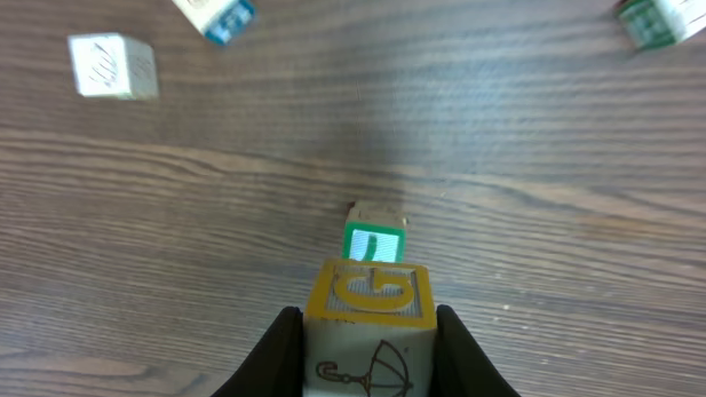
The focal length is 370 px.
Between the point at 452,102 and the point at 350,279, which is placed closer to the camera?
the point at 350,279

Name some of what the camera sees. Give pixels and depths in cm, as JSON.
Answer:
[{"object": "cube", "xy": [370, 294], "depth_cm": 9.1}]

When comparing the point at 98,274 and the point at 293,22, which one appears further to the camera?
the point at 98,274

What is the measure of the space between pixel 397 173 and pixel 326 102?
0.201 feet

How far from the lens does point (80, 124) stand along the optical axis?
0.240 m

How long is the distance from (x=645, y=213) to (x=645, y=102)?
6.7 cm

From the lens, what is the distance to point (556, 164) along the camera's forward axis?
0.728 feet

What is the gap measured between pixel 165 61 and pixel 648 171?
30.1 cm

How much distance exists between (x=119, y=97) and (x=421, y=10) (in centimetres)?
19.3

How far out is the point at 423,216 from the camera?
234 mm

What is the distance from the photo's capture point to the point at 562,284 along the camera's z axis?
0.772ft

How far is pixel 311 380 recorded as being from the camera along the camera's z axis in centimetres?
8.5

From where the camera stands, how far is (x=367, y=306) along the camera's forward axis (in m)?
0.087

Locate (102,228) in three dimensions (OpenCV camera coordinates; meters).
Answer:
(-0.170, 0.020, 0.252)

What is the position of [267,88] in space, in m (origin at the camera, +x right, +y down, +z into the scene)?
(-0.052, -0.067, 0.227)

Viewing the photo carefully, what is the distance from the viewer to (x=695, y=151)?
0.703 ft

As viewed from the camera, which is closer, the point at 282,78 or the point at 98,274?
the point at 282,78

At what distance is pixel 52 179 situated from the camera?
248mm
